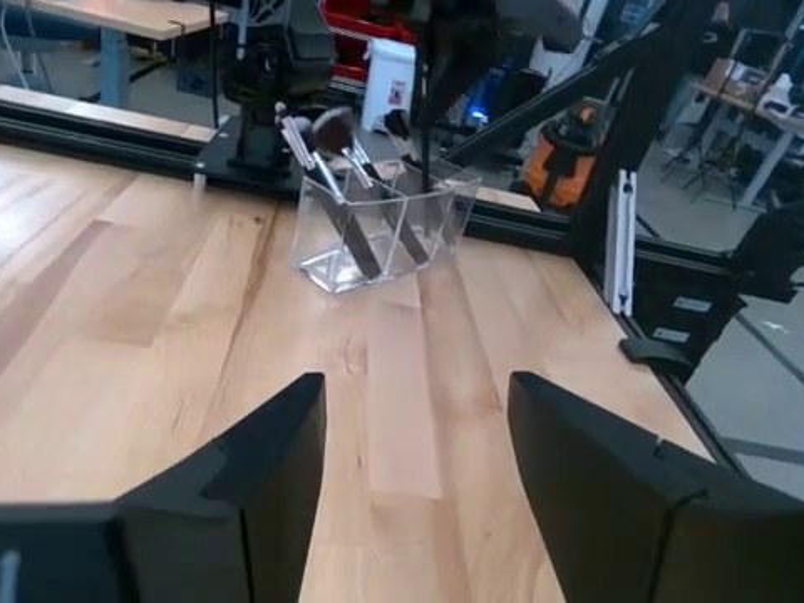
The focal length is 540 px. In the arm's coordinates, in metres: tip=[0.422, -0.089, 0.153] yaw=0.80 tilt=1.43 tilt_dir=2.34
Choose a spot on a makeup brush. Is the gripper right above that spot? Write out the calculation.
Makeup brush: pixel (332, 128)
Where the gripper would land: below the image
Gap right in the image: about -0.041 m
Gap up in the image: about 0.352 m
Image right, in the arm's axes = (cos(yaw), sin(yaw)) = (cos(0.80), sin(0.80)) = (0.697, 0.717)
Image up, in the arm's axes = (-sin(yaw), cos(yaw)) = (-0.717, 0.697)
Move = gap right * image right + gap up * image up = -0.041 * (0.697, 0.717) + 0.352 * (-0.717, 0.697) = (-0.281, 0.216) m
Goal = tip + move = (0.422, -0.089) + (-0.281, 0.216) = (0.141, 0.127) m
Length of the move = sqrt((-0.281)^2 + 0.216^2) = 0.354 m
Lined up (within 0.02 m)? 0.354 >= 0.02, so no
